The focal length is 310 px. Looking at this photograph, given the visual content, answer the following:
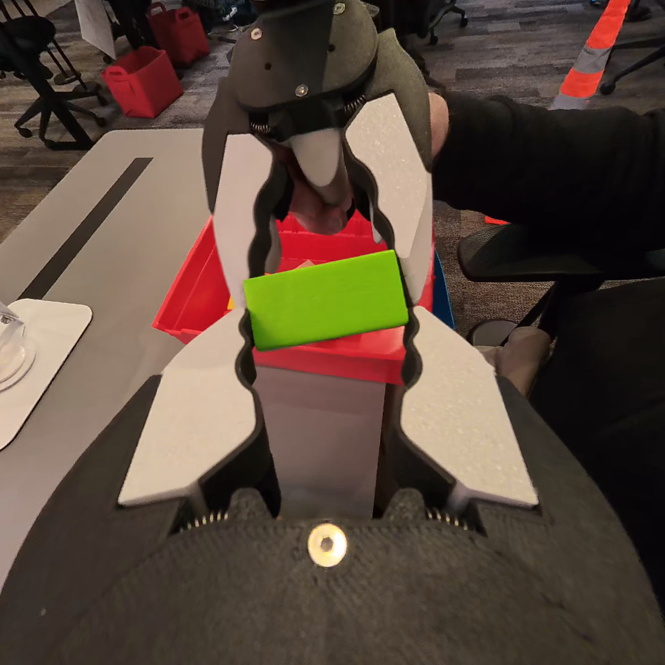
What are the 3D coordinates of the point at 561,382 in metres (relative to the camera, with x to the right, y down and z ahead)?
(0.218, 0.048, 0.296)

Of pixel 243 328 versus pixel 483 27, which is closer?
pixel 243 328

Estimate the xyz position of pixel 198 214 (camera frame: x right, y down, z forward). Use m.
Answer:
(-0.253, -0.220, 0.571)

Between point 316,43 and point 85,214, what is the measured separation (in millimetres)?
681

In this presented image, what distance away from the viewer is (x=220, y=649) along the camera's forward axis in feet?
0.128

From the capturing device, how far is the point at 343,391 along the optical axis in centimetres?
37.3

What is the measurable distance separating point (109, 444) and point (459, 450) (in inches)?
3.09

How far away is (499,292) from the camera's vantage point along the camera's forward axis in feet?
4.058

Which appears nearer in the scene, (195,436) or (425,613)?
(425,613)

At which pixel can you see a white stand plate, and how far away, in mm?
(24,363), 430 mm

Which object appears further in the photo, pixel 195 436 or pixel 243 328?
pixel 243 328

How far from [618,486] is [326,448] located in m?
0.245

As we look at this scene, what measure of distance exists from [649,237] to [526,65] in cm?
276.6

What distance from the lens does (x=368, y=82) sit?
0.454 feet

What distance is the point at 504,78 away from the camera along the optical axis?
209.6 centimetres

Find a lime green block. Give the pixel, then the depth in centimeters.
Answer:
[326,300], 11.8 centimeters

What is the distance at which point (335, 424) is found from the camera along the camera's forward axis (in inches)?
13.95

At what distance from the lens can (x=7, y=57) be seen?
1834 mm

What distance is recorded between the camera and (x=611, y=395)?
240 millimetres
